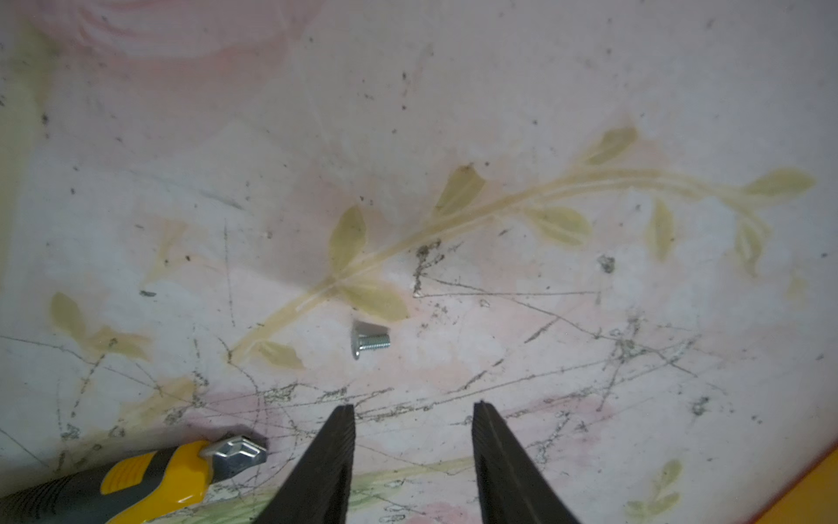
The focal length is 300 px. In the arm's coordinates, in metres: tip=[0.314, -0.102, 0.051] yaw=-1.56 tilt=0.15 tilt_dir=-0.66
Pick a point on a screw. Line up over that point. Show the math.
Screw: at (365, 343)
Spot straight below the gripper: (406, 344)
Offset right in the picture: about -0.018 m
Offset up in the picture: about 0.002 m
Picture right, in the arm's axes = (cos(yaw), sin(yaw)) = (cos(-1.56), sin(-1.56)) = (0.011, -1.000)
Picture up, in the arm's axes = (-sin(yaw), cos(yaw)) = (1.000, 0.011)
Move = offset right * picture right + offset up * picture up = -0.018 * (0.011, -1.000) + 0.002 * (1.000, 0.011) = (0.002, 0.018) m
Goal = tip + move = (0.314, -0.102) + (0.002, 0.018) = (0.316, -0.084) m
Length of the move = sqrt(0.002^2 + 0.018^2) = 0.018 m
Lined up to begin with (within 0.02 m)? 0.018 < 0.02, so yes
